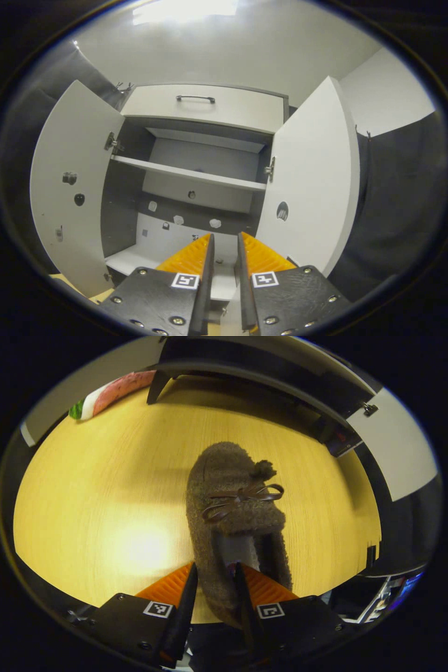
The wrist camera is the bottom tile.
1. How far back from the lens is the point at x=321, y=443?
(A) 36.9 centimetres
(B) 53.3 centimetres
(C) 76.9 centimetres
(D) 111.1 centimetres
A
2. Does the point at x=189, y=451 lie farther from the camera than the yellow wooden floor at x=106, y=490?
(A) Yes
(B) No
A
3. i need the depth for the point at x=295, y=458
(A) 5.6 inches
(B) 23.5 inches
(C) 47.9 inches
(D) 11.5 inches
D
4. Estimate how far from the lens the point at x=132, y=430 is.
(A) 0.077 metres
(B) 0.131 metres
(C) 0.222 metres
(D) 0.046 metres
C
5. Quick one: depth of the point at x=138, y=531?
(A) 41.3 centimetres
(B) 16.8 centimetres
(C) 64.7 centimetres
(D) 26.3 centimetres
B
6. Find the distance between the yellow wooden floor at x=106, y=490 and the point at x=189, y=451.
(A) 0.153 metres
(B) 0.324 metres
A
